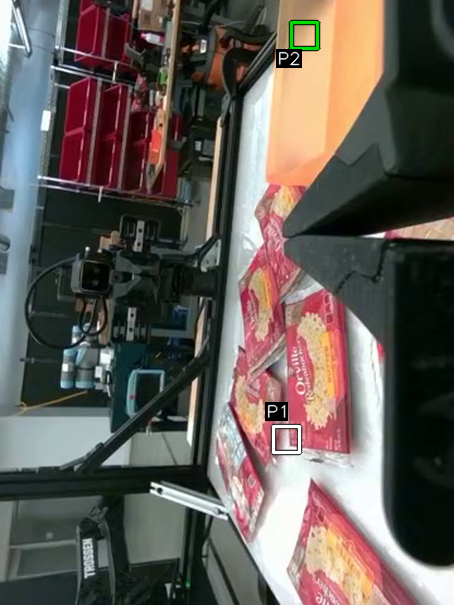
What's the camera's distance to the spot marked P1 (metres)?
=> 0.482
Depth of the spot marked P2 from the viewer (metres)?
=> 0.440
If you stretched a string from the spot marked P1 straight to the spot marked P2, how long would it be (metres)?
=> 0.462
